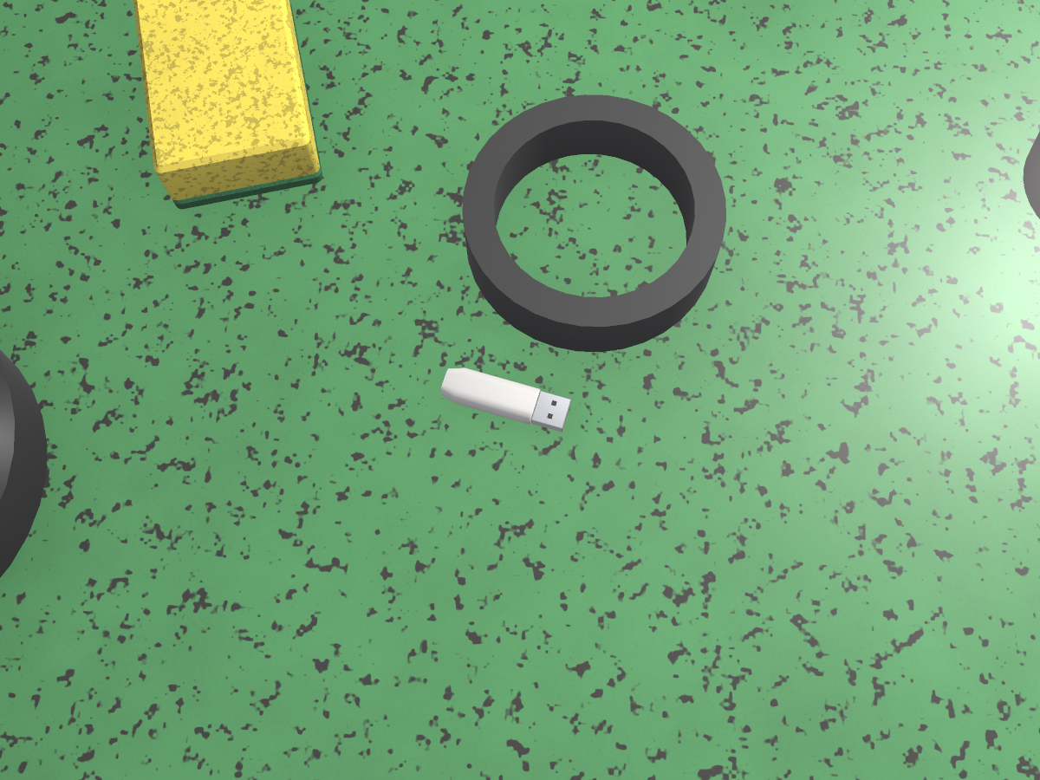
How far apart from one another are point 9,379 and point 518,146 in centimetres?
20.5

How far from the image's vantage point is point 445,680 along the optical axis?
0.376 meters

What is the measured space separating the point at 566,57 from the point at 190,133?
0.159 m

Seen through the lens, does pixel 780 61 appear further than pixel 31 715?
Yes

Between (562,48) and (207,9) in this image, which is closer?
(207,9)

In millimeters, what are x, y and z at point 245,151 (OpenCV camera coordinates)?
(-104, -91, 416)

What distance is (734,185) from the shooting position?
0.443m

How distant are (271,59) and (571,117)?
120mm

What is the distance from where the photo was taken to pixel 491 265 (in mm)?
405

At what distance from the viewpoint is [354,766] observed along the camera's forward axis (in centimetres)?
36.7

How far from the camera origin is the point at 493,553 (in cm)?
39.1

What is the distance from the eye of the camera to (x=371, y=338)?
1.381 feet

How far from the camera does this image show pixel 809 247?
0.433 meters

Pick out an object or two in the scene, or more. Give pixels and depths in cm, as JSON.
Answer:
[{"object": "plug", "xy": [505, 398], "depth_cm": 40.3}]

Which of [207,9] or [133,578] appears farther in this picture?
[207,9]

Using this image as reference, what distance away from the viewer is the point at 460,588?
0.387 metres

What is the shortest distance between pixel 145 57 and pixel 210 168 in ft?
0.182

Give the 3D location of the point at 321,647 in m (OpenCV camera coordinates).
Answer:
(-0.069, 0.090, 0.380)
